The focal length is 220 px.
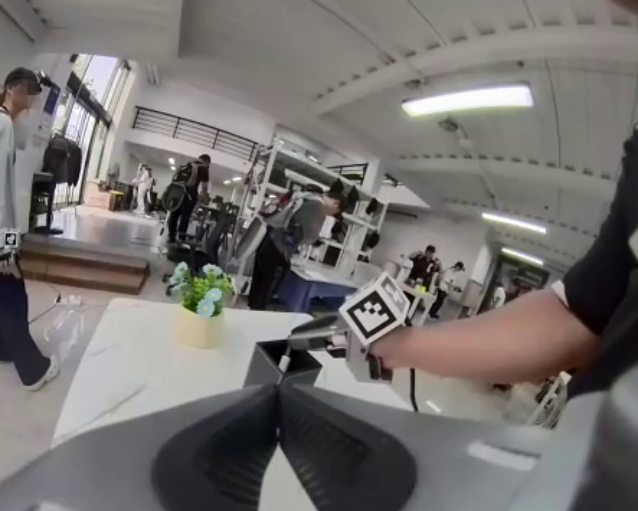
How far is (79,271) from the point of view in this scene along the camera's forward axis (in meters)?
1.387

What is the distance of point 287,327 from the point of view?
0.689m

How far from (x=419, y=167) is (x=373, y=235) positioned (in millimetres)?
1513

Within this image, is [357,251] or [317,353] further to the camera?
[357,251]

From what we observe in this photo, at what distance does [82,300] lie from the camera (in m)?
1.193

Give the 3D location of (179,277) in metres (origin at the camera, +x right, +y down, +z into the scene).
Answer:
(-0.336, 0.047, 0.452)

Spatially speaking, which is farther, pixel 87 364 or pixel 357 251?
pixel 357 251

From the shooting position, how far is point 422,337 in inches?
11.35

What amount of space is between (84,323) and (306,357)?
1.889 m

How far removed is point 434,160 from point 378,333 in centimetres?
412.1

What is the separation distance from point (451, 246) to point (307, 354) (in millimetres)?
5840

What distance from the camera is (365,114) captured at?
2945mm

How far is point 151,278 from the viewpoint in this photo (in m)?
2.085

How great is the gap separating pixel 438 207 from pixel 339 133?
3181 millimetres

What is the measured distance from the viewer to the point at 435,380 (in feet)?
7.515

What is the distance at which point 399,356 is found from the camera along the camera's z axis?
0.297 m

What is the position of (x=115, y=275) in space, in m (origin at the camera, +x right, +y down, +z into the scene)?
(-2.092, 0.160, 1.636)

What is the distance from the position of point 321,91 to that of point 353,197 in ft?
4.938

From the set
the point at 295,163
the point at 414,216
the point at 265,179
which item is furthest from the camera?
the point at 414,216

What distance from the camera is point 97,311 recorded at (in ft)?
3.854

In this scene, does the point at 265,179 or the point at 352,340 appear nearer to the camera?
the point at 352,340

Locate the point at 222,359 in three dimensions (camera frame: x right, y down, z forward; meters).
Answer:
(-0.206, 0.229, 0.409)

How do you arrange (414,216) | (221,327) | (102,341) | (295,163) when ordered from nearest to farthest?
(102,341)
(221,327)
(295,163)
(414,216)
